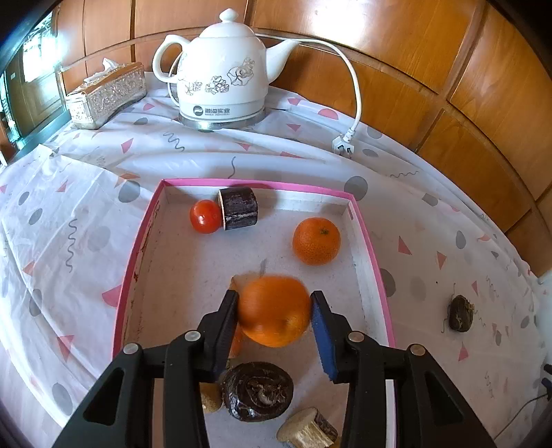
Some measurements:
Destination is the motion-blurred orange @ (274,310). Moving the dark cut cylinder there: closer to the camera or farther from the camera?
Answer: closer
To reach the red tomato @ (205,216), does the pink-rimmed box @ (371,255) need to go left or right, judging by the image?
Answer: left
To get to the pink-rimmed box @ (371,255), must the motion-blurred orange @ (274,310) move right or left in the picture?
Answer: right
Direction check: does moving the dark cut cylinder to the pink-rimmed box @ (371,255) mean going left or right in the image?
Answer: right
On the image's horizontal axis, does the dark wrinkled fruit @ (258,391) fall left or right of the pink-rimmed box @ (371,255)?
Answer: left
In camera depth, does carrying the dark wrinkled fruit @ (258,391) to the pink-rimmed box @ (371,255) take it farther from the lens or closer to the lens?
Answer: farther
I'm curious, is the dark cut cylinder narrower than 10 mm?
Answer: no
If the robot picked up the white kettle and set it down at the dark wrinkled fruit @ (258,391), would the object move farther from the camera or closer to the camera?
Answer: closer
